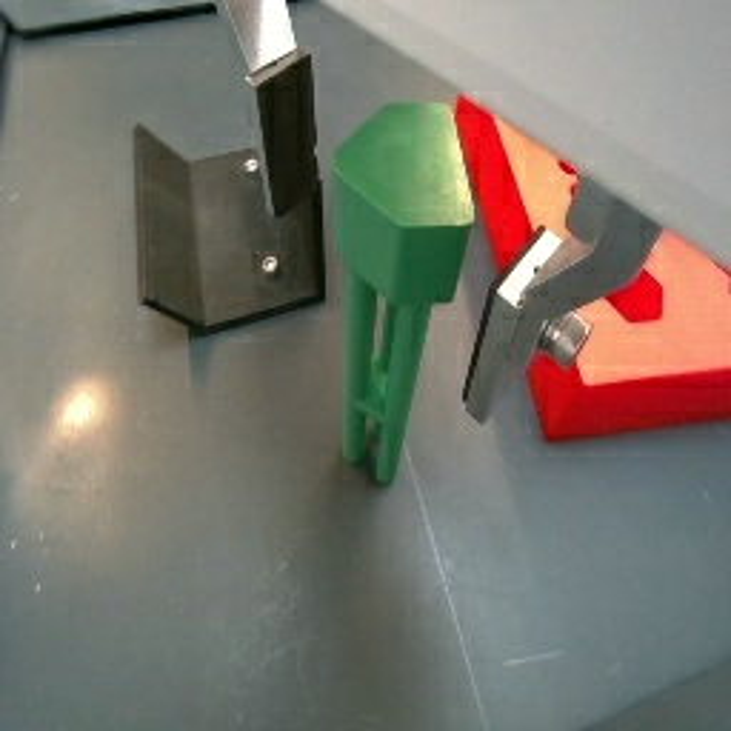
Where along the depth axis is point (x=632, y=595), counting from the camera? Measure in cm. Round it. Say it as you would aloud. twenty-two centimetres
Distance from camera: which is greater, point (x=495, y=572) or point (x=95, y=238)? point (x=95, y=238)
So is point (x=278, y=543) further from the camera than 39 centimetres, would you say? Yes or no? no
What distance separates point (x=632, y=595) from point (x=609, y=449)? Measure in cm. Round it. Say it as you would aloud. six centimetres
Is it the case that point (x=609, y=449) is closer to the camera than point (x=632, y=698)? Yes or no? no
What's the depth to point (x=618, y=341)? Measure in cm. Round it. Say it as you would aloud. twenty-two centimetres
